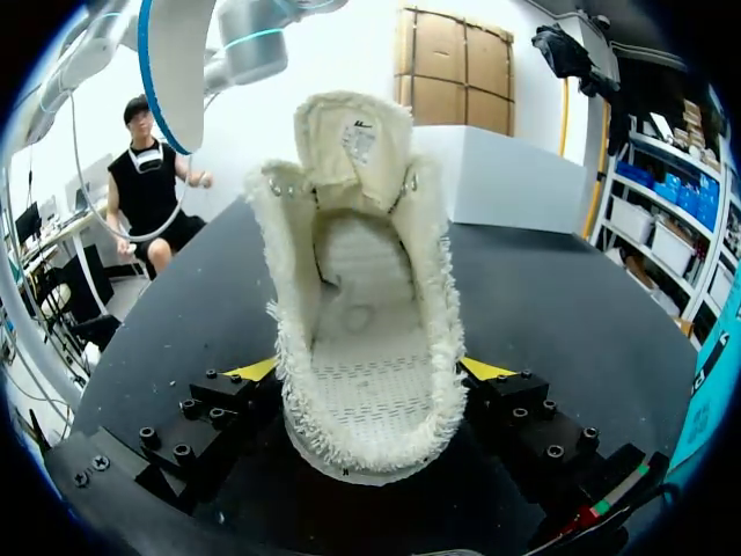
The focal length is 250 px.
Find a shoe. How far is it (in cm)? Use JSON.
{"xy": [368, 336], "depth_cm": 12.4}
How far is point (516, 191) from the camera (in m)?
0.316
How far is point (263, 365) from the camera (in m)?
0.092
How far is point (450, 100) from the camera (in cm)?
112.0
